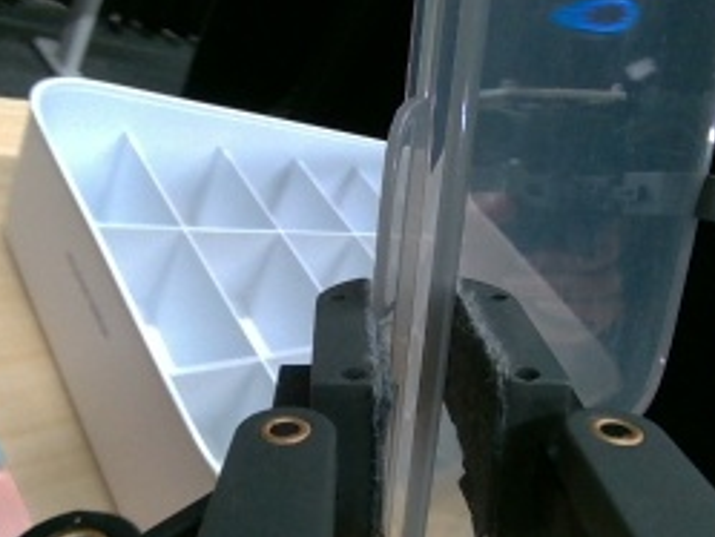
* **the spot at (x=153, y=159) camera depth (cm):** 35
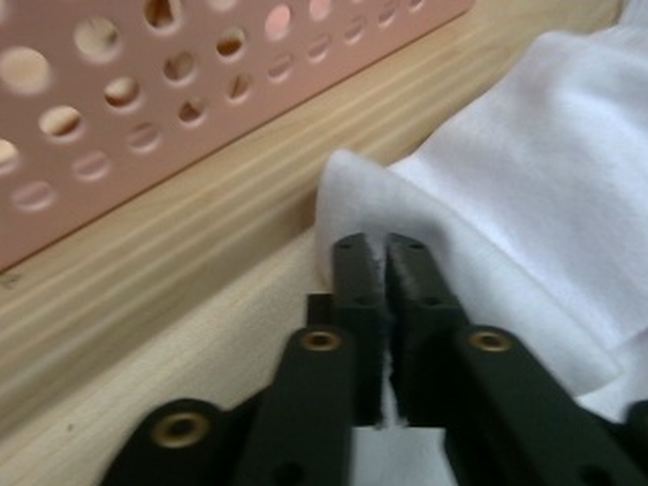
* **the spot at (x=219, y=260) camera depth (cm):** 13
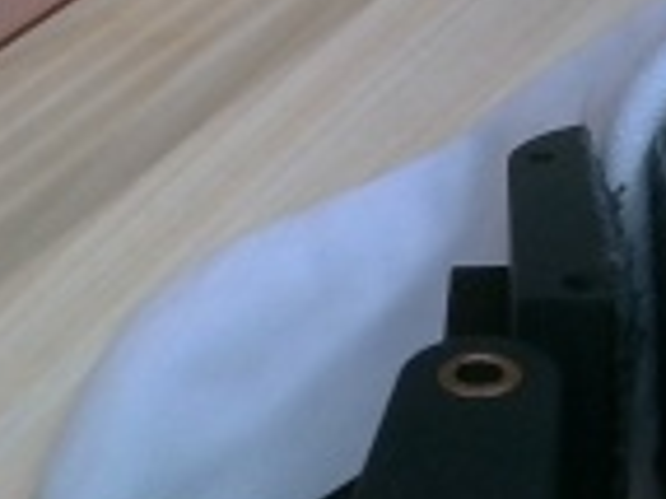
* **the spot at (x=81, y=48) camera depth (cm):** 19
